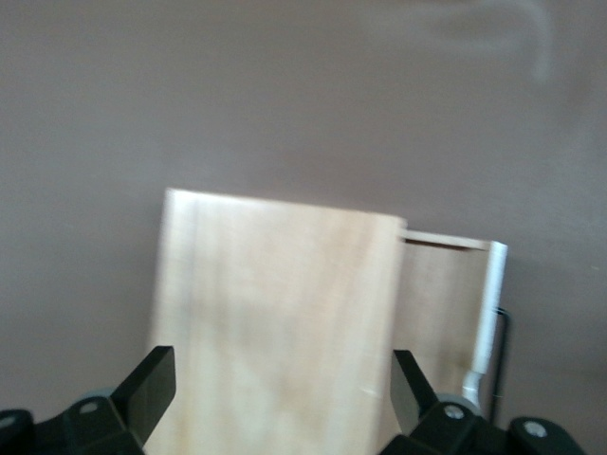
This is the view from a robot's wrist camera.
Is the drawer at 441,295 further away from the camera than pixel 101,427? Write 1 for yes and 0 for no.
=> 1
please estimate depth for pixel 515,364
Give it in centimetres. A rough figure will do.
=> 56 centimetres
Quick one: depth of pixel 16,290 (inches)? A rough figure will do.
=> 27 inches
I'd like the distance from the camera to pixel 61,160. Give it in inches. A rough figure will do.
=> 26 inches
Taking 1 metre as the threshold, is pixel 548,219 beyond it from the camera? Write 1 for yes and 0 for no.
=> 0
